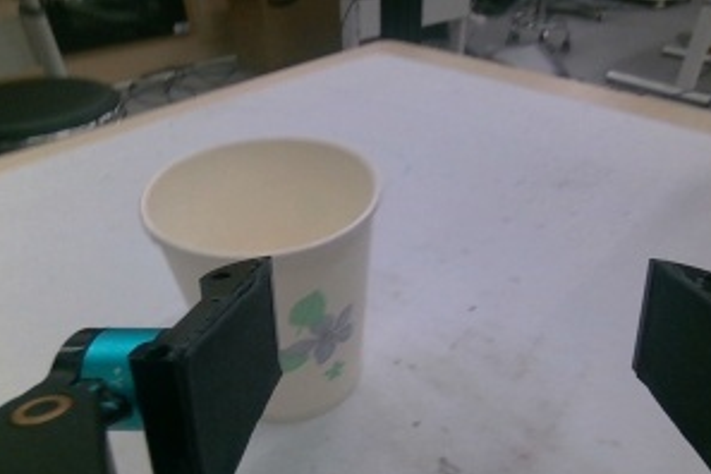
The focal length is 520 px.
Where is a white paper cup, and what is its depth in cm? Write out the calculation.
Location: (269, 197)
Edges: (230, 147), (358, 376)
Span in the image = √((358 − 230)² + (376 − 147)²) = 262 px
Actual span ≈ 9.3 cm
Distance from the camera = focal length × actual span / span in the image = 520 × 9.3 / 262 = 18.5 cm
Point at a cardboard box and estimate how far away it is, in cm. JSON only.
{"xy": [286, 27], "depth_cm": 222.8}
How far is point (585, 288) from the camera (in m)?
0.251
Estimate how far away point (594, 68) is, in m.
2.594
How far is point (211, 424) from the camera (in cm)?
7.4
